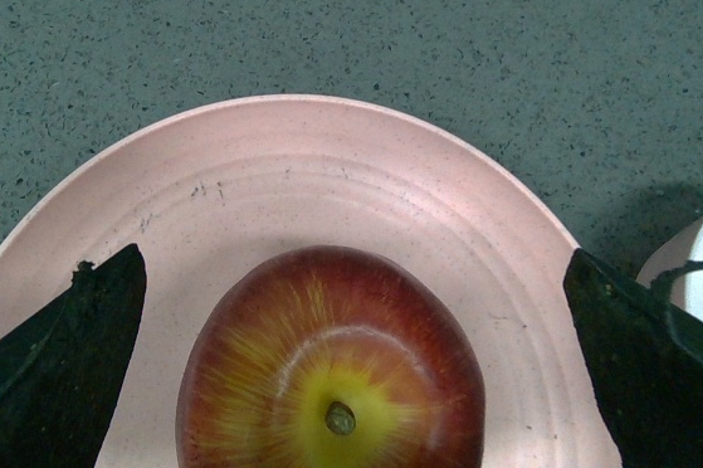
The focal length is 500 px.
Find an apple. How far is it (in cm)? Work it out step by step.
Position in the image: (327, 361)
Edges: (190, 356), (474, 356)
Span in pixels = 474 - 190 = 284 px
True span ≈ 6.7 cm
Distance = focal length · true span / span in pixels = 500 · 6.7 / 284 = 11.8 cm
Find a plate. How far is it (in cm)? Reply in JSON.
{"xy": [224, 185], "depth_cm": 18.9}
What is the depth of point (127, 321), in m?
0.09
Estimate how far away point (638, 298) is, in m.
0.08
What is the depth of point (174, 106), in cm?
21.3
